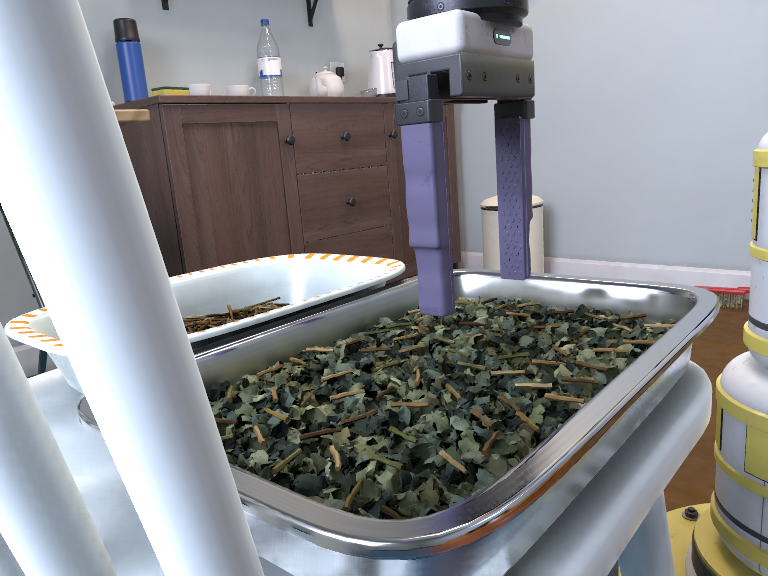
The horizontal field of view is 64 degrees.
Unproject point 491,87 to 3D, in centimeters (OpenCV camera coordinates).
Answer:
(5.5, -10.3, 31.8)

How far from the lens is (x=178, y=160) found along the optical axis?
5.889 feet

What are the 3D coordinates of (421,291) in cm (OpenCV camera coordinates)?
(2.0, 0.2, 32.5)

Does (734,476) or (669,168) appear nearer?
(734,476)

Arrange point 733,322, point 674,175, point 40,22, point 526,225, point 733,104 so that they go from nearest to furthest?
point 40,22, point 526,225, point 733,322, point 733,104, point 674,175

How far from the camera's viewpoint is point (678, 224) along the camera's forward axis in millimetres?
2270

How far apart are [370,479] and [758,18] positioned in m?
2.316

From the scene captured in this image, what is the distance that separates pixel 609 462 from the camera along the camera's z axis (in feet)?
0.929

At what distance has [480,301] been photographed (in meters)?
0.475

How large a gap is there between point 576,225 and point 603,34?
0.728 meters

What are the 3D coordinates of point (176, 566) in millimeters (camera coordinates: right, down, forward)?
(-45, 61, 135)

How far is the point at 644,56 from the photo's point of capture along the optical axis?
222.8 cm

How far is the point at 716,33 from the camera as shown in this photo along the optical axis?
2060 millimetres

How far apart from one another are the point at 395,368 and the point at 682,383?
169mm

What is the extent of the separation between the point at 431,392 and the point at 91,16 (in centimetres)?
212.4

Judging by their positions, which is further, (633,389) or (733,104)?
(733,104)

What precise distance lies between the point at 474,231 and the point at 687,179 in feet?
3.137

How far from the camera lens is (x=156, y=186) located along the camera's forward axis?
1.859 m

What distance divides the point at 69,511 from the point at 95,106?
0.117m

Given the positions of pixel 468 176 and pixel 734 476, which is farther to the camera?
pixel 468 176

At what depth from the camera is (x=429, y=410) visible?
297 millimetres

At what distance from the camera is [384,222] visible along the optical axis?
246.1 centimetres

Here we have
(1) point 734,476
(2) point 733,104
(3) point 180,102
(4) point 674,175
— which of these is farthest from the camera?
(4) point 674,175
